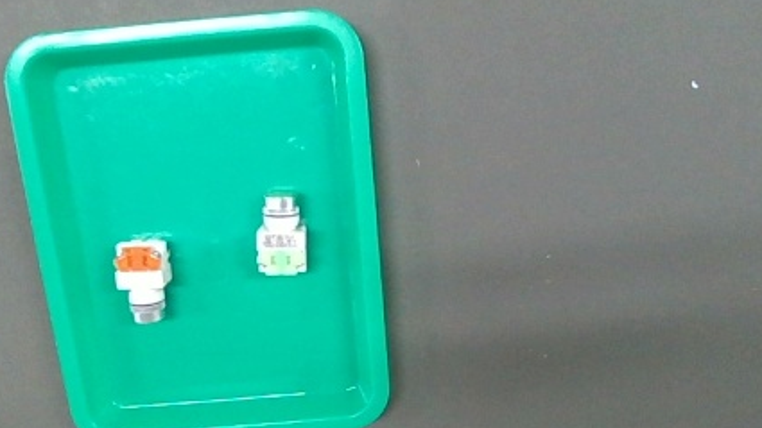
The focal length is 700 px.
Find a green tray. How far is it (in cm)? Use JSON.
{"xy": [158, 131], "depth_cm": 54.1}
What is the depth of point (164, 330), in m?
0.58
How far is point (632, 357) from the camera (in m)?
0.59
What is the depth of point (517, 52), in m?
0.53
